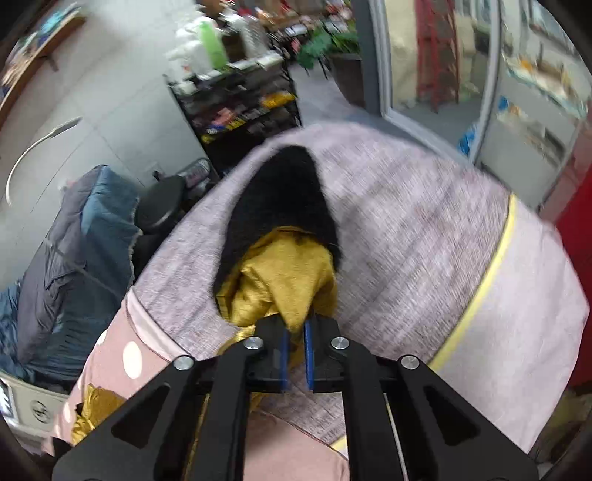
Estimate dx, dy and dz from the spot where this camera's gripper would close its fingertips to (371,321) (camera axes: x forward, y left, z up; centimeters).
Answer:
(8.2, -7.6, -4.5)

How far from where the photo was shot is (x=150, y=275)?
1.205 feet

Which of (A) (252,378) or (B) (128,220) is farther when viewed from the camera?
(B) (128,220)

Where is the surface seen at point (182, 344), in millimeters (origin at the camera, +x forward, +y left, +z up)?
(303, 179, -166)

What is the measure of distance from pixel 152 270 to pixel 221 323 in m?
0.192

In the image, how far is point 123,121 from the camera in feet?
2.744

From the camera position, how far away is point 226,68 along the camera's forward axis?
515 millimetres

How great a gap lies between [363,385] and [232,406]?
0.126 feet

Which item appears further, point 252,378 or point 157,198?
point 157,198

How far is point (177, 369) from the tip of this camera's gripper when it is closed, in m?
0.080

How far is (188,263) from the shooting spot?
0.343 metres

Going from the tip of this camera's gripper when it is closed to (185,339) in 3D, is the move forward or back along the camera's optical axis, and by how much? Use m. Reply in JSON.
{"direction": "forward", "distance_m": 0.176}

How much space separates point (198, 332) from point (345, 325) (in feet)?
0.719

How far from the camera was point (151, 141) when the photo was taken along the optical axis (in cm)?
102.7

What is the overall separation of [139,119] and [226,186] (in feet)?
3.437

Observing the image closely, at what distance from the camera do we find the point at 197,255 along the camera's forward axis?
0.342m

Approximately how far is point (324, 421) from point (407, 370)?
0.206 meters

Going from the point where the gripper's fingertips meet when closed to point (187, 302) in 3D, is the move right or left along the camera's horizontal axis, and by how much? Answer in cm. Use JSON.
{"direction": "left", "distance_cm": 17.3}

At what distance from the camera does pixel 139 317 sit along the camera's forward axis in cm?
35.9

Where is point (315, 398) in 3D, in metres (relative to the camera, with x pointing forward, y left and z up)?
(0.206, -0.021, -0.174)

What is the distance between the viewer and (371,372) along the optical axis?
0.061m

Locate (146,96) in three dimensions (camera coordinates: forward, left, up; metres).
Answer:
(0.821, 0.781, 0.756)

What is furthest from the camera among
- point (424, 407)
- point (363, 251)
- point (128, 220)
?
point (128, 220)

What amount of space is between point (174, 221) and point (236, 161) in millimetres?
443

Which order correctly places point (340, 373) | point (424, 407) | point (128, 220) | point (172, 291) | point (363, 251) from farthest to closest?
point (128, 220), point (172, 291), point (363, 251), point (340, 373), point (424, 407)

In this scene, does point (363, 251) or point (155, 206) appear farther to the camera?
point (155, 206)

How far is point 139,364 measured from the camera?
1.031ft
